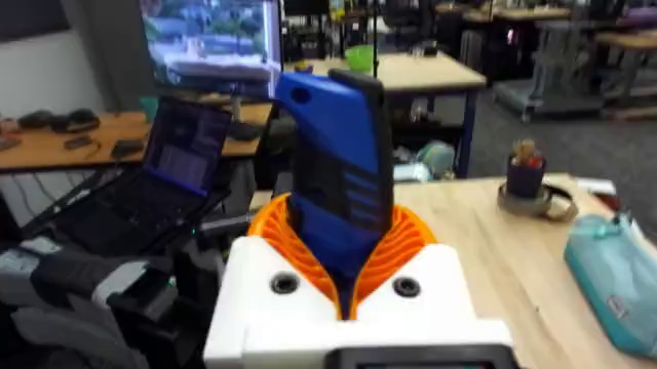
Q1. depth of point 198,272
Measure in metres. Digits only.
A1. 0.285

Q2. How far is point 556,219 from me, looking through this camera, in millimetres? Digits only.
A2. 763

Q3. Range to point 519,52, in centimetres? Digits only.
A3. 434.8

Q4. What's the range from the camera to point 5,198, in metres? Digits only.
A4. 2.139

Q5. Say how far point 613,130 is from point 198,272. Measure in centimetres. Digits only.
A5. 388.2

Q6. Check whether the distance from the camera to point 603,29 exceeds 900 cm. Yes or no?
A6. no

